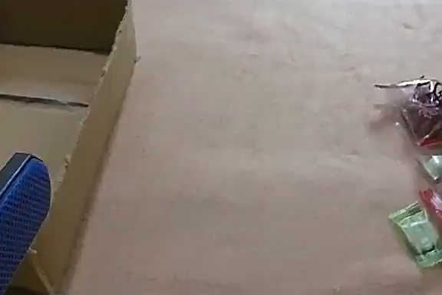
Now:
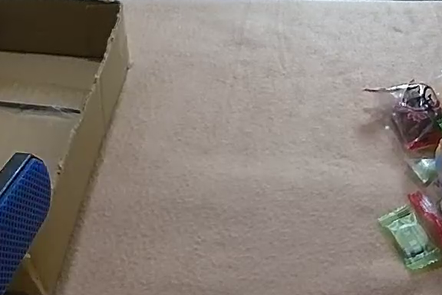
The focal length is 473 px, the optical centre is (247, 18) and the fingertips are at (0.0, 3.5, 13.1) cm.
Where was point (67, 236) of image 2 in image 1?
[73, 231]
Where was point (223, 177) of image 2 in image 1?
[231, 172]
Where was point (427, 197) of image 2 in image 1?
[438, 194]
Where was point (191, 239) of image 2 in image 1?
[198, 234]
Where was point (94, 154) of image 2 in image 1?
[101, 147]
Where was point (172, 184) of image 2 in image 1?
[179, 178]
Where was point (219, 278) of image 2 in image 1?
[227, 274]
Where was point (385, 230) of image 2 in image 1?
[396, 227]
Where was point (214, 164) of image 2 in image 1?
[222, 159]
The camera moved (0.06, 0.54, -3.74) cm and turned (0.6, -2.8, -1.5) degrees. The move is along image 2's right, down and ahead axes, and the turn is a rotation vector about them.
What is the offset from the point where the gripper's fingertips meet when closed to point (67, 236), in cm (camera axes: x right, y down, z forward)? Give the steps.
Match in image 1: (73, 231)
Lens distortion: too large to triangulate
Estimated depth ≈ 25.8 cm
Right of the camera ≈ -11.3 cm
Down from the camera ≈ 13.6 cm
From the fingertips = (right, down, depth) − fingertips = (-11.3, 13.6, 25.8) − (0.0, 3.5, 13.1) = (-11.3, 10.1, 12.7) cm
Would the fingertips close on that exact spot? no
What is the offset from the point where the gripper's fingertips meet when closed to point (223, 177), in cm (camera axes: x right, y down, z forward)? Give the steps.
Match in image 1: (231, 172)
Lens distortion: too large to triangulate
Estimated depth ≈ 31.3 cm
Right of the camera ≈ -1.6 cm
Down from the camera ≈ 11.0 cm
From the fingertips = (right, down, depth) − fingertips = (-1.6, 11.0, 31.3) − (0.0, 3.5, 13.1) = (-1.6, 7.5, 18.2) cm
Would the fingertips close on that exact spot? no
